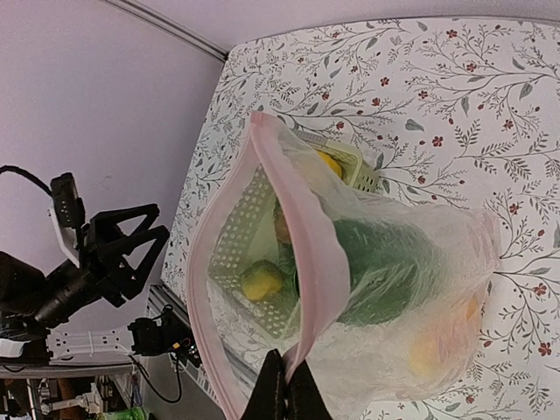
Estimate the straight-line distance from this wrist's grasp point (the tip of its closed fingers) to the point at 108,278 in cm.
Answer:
25.6

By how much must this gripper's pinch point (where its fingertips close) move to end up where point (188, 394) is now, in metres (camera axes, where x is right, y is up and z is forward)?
(-0.239, -0.423, 0.544)

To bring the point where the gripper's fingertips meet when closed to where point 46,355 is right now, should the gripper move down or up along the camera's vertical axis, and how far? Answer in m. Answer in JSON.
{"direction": "down", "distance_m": 0.236}

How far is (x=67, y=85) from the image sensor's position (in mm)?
542

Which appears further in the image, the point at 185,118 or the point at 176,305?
the point at 185,118

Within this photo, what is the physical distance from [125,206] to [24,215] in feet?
0.912

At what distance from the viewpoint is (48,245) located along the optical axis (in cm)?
58.4

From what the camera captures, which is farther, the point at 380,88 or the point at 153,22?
the point at 153,22

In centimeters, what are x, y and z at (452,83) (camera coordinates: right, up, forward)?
(25.3, 18.5, 36.5)

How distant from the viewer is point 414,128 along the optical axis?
40.0cm

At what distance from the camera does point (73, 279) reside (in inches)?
10.53

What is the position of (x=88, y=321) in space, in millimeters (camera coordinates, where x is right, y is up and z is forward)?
(-556, -326, 695)

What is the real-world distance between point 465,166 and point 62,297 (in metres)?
0.521

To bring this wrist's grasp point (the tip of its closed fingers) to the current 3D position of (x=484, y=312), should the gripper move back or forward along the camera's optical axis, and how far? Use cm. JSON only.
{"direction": "forward", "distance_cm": 20.3}

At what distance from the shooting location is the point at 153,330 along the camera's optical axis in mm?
604

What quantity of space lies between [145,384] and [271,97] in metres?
0.936

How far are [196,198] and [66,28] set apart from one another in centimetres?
55.8

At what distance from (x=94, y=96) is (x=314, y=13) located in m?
0.548

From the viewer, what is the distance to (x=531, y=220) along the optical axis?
0.904 feet

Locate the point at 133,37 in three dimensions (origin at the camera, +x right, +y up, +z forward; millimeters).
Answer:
(-386, 447, 624)

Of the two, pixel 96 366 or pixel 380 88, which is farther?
pixel 96 366

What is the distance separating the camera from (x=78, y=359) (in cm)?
66.6

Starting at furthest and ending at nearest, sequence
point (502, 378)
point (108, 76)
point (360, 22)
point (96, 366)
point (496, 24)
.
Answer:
1. point (96, 366)
2. point (108, 76)
3. point (360, 22)
4. point (496, 24)
5. point (502, 378)

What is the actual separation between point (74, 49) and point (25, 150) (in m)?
0.265

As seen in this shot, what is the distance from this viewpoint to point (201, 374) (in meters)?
0.614

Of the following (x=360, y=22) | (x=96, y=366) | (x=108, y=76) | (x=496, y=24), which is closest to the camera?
(x=496, y=24)

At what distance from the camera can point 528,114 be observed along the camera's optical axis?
0.287 m
